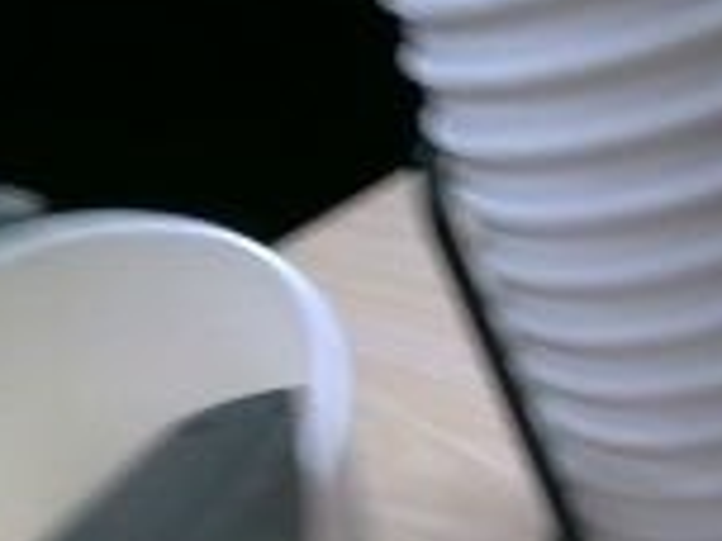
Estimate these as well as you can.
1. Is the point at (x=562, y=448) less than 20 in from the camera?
Yes
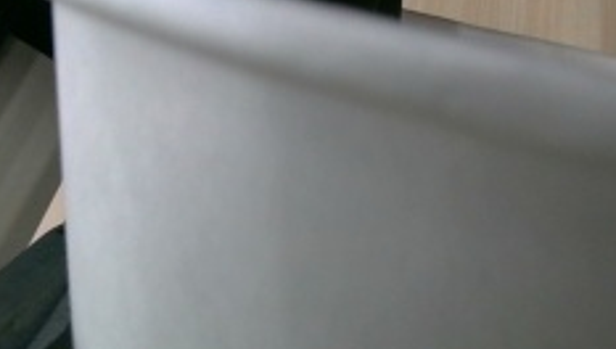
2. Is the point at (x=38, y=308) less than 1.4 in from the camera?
No
